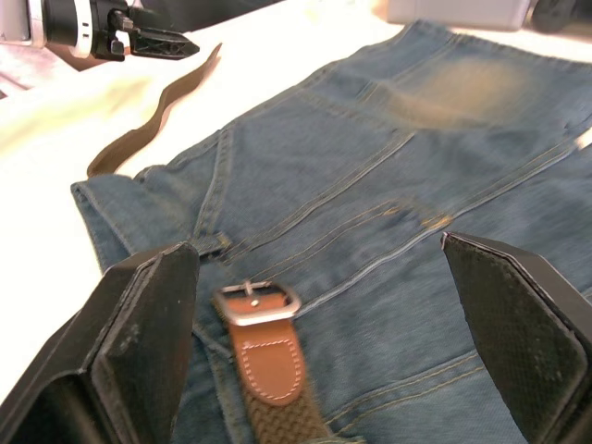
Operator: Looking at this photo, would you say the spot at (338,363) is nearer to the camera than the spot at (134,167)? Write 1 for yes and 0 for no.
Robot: 1
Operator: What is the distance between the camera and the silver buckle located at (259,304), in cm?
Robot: 18.0
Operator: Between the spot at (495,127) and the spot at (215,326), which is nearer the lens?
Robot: spot at (215,326)
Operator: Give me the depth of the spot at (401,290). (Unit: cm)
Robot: 20.9
